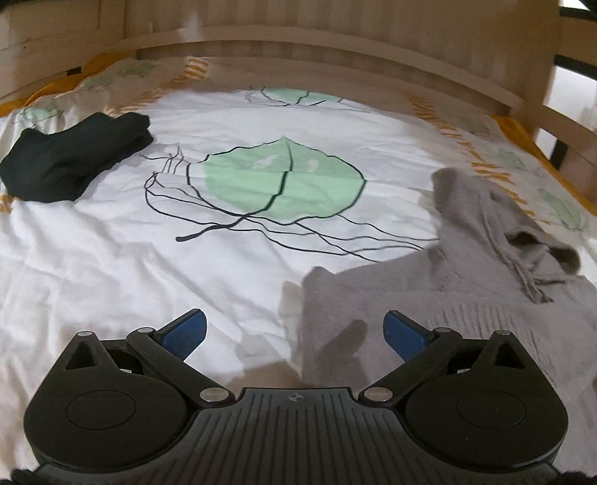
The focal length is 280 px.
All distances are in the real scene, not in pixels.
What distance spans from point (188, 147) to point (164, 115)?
7.50 inches

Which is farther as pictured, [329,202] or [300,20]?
[300,20]

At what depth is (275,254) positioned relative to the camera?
0.786ft

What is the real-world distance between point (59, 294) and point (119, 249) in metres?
0.072

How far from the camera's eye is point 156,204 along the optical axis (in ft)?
0.880

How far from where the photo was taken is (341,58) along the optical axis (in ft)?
2.961

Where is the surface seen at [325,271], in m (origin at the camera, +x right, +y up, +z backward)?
(0.023, -0.017, -0.217)

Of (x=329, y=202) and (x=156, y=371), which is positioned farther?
(x=329, y=202)

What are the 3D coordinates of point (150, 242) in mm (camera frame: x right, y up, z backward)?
(-132, 7, -229)

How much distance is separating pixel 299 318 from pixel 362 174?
27.4cm

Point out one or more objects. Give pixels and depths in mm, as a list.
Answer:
- hoodie [467, 299]: 197 mm
- folded dark garment [75, 156]: 275 mm
- white leaf-print duvet [187, 243]: 235 mm
- wooden headboard [336, 56]: 900 mm

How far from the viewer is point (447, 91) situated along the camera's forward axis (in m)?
0.912

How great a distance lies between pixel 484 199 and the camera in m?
0.283

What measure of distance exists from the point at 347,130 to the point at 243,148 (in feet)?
0.715

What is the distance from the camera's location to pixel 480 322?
18.2cm

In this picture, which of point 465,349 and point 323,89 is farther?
point 323,89

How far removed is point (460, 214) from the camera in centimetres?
28.1

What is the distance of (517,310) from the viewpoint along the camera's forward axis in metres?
0.195
